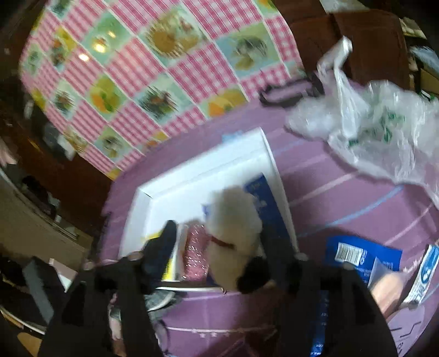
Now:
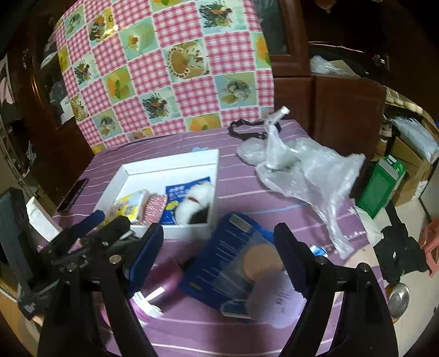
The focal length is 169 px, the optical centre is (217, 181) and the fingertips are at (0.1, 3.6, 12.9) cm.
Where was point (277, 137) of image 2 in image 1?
[348, 88]
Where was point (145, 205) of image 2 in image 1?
[184, 249]
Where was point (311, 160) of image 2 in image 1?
[413, 115]
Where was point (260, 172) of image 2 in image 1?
[338, 147]
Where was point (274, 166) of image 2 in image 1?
[354, 134]
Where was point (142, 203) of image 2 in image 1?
[179, 248]
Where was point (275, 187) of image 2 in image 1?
[374, 169]
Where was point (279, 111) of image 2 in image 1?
[339, 46]
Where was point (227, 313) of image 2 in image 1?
out of view
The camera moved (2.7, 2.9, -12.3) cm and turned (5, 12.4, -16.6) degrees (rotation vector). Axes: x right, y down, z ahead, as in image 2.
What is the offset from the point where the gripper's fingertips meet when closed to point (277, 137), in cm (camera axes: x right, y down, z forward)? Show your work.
In image 1: (348, 88)
Lens distortion: too large to triangulate
Estimated depth ≈ 27.3 cm
Right of the camera ≈ 10.3 cm
Down from the camera ≈ -7.5 cm
Offset = (right, down, depth) - fingertips = (10.3, -7.5, 27.3) - (0.1, 3.6, 12.9) = (10.2, -11.1, 14.4) cm
Is that point where the fingertips would close? no
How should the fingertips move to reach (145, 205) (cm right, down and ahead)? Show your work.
In image 1: (184, 249)
Lens distortion: small
With the camera's turn undone = (184, 249) rotated by (-5, -12.4, 16.6) degrees = (119, 254)
Parallax in y = 254 - 205 = 49 px
Pixels from centre = 254 - 181 = 73 px
Depth = (focal length · move down - pixels from centre · move ahead) / parallax = (169 · 2.9 - 73 · (-12.3)) / 49 = (490.1 - (-897.9)) / 49 = 1388 / 49 = 28.3 cm
Right of the camera ≈ -13.1 cm
Down from the camera ≈ 4.4 cm
Offset = (right, down, depth) - fingertips = (-13.1, 4.4, 28.3) - (0.1, 3.6, 12.9) = (-13.2, 0.8, 15.4) cm
Is that point where the fingertips would close? no
